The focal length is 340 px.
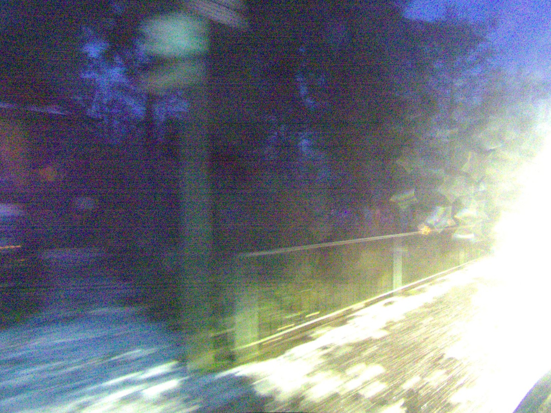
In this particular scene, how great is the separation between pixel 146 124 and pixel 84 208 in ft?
13.3

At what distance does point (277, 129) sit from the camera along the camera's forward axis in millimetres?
8822

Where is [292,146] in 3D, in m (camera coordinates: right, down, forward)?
(0.53, -1.86, 10.89)

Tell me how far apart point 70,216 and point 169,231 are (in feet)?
17.2

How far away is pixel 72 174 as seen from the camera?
1057 centimetres

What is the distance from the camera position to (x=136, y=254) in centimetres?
448

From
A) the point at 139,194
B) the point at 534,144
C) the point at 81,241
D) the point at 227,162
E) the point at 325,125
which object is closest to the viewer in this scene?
the point at 325,125

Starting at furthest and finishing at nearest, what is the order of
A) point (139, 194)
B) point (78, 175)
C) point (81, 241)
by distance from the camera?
point (78, 175)
point (81, 241)
point (139, 194)

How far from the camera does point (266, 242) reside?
13.1 ft

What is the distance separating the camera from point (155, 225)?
4.75 meters

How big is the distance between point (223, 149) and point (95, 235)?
4.09 meters

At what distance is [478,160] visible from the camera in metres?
28.1

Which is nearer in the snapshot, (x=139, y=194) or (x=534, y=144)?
(x=139, y=194)

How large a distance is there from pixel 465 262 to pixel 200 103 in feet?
22.8

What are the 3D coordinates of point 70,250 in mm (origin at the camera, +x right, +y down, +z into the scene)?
(-4661, 959, 7853)

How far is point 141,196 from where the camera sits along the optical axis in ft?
20.1

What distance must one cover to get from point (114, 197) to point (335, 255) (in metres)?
7.69

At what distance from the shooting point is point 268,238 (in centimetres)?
438

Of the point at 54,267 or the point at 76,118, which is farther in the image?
the point at 76,118

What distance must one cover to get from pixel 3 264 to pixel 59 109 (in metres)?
8.13

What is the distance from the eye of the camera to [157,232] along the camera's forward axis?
4898 millimetres

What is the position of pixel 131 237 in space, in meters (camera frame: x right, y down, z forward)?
(-1.88, 0.39, 4.49)

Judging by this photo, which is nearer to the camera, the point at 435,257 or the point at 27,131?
the point at 435,257
